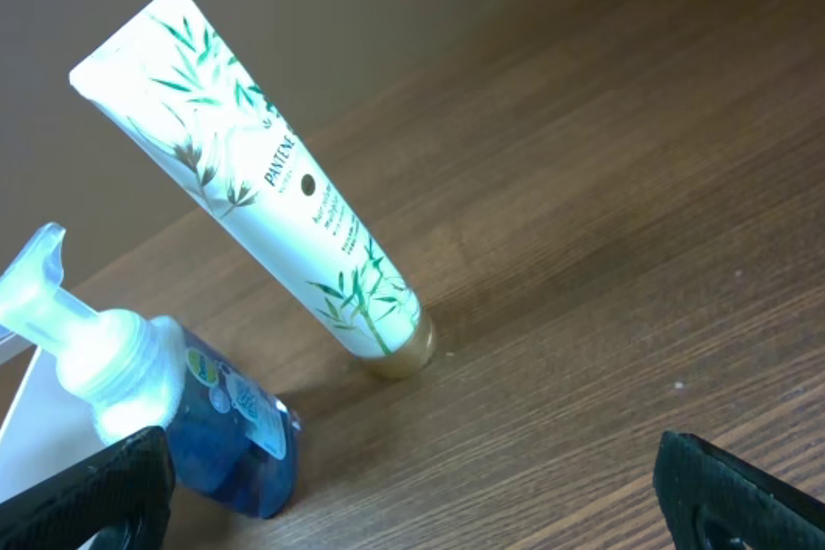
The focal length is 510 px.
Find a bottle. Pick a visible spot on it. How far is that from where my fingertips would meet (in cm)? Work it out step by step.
Where the fingertips would meet: pixel (426, 453), depth ≈ 9.5 cm
Bottle: pixel (154, 379), depth ≈ 22.3 cm
Forward = object depth - fingertip depth = 22.3 - 9.5 = 12.8 cm
Right of the fingertips ≈ -12.1 cm
Down from the fingertips ≈ 1.5 cm
Total distance = √(forward² + right² + down²) = √(12.8² + (-12.1)² + 1.5²) = 17.7 cm
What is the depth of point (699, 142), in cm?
31.3
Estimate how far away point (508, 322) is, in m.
0.289
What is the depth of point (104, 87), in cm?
15.9
